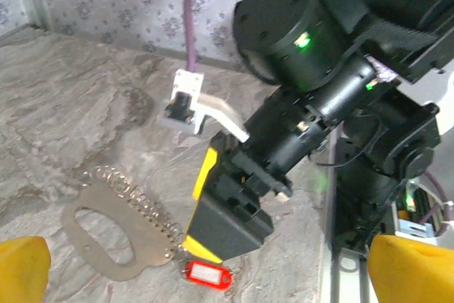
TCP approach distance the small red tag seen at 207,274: 16.3 cm.
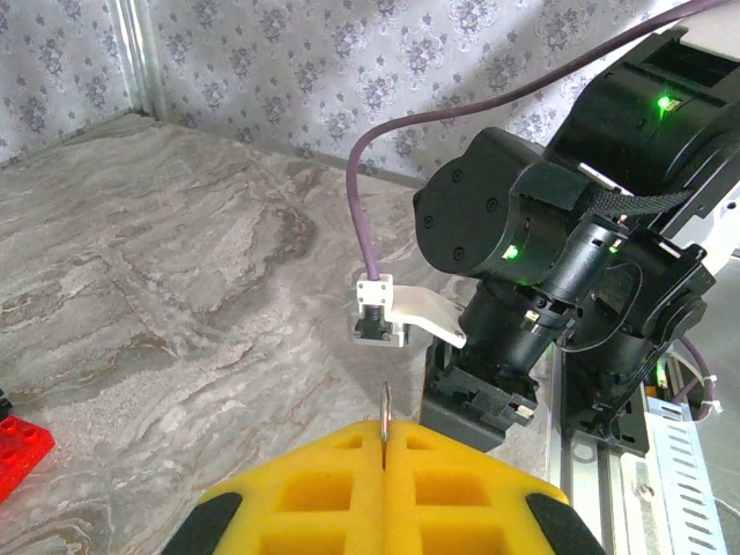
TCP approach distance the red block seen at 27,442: 15.5 cm.
